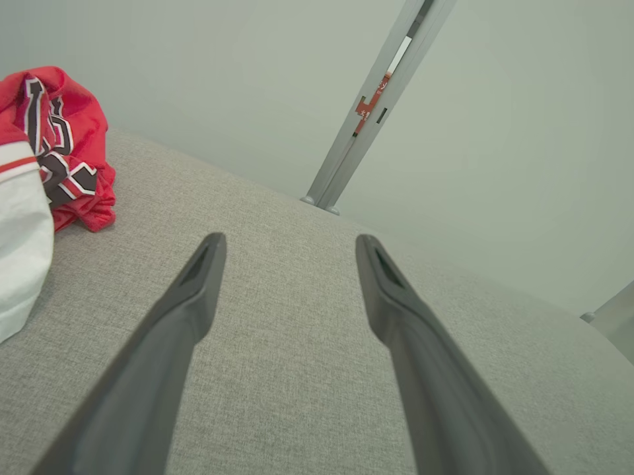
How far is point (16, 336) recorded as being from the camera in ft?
0.535

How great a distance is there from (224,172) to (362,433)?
0.361 meters

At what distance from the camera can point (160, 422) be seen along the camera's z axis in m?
0.059

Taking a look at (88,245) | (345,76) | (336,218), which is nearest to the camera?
(88,245)

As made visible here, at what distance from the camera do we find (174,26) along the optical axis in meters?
0.573

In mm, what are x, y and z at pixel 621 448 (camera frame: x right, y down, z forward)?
(316, 220, 355)

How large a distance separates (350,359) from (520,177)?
0.745 metres

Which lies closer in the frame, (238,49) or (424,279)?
(424,279)

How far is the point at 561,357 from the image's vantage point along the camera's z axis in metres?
0.450

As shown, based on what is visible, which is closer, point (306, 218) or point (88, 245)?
point (88, 245)

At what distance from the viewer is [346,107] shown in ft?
2.260

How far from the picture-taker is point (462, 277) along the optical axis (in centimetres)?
51.6

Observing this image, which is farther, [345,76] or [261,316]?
[345,76]

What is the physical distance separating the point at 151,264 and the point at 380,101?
60.3cm

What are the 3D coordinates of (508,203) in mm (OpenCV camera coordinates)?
(471, -86, 848)

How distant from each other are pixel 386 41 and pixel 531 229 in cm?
62.0

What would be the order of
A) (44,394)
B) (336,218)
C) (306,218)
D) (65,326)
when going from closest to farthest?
(44,394) < (65,326) < (306,218) < (336,218)

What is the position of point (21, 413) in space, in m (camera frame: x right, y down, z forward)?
(-0.149, 0.091, 0.143)

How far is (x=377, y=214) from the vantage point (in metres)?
0.843

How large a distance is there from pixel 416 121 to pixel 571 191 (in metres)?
0.446

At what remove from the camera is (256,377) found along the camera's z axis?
0.715 feet

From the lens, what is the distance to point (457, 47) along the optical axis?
0.638 metres

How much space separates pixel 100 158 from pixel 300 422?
245 mm
